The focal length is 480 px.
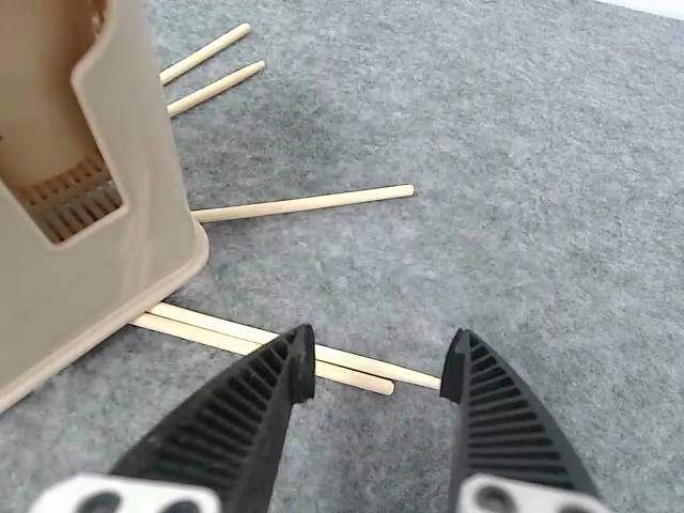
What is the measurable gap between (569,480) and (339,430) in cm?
10.2

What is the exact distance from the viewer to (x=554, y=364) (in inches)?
7.64

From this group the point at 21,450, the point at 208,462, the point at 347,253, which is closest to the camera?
the point at 208,462

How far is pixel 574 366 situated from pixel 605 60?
8.60 inches

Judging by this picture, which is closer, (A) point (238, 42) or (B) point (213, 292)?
(B) point (213, 292)

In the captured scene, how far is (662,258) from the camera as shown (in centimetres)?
22.7

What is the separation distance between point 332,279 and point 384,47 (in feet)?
0.56

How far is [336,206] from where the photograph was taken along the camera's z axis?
22.9 centimetres

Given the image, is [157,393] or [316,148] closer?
[157,393]

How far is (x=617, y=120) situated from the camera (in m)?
0.28

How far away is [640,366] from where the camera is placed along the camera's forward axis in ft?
0.65

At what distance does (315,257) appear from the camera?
213 mm

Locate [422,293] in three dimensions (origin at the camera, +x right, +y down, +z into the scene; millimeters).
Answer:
(36, 18, 207)

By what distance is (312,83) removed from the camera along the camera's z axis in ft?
0.91

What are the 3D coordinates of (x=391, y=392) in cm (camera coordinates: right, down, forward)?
(2.0, 5.3, 18.3)

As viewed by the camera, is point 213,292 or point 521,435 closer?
point 521,435

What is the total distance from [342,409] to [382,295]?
51 mm

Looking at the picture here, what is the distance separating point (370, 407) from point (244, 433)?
9.4cm

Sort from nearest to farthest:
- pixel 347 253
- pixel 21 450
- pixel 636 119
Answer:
pixel 21 450 → pixel 347 253 → pixel 636 119

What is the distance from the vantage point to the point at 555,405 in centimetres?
18.5

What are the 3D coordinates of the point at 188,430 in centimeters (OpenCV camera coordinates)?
(-2.8, 3.3, 9.0)

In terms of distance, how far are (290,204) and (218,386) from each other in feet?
0.43

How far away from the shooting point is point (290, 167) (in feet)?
0.79
